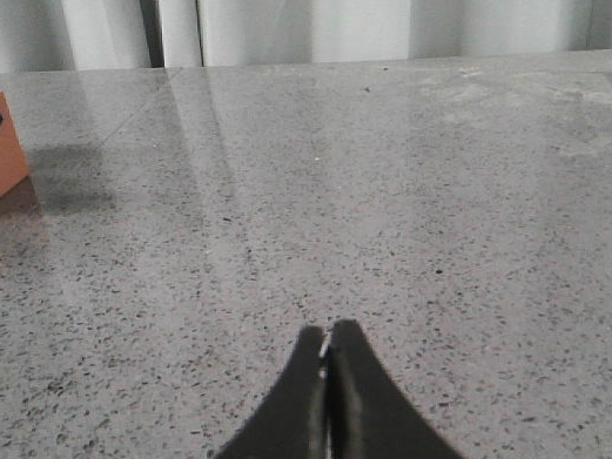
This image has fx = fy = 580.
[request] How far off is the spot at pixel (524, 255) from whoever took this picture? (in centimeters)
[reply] Approximately 28.2 centimeters.
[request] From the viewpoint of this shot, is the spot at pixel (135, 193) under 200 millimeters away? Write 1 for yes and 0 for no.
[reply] 0
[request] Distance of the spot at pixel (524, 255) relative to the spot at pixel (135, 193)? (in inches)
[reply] Approximately 9.4 inches.
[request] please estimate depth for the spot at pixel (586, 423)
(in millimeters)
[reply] Approximately 194 millimeters.
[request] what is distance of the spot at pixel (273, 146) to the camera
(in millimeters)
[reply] Approximately 432 millimeters.
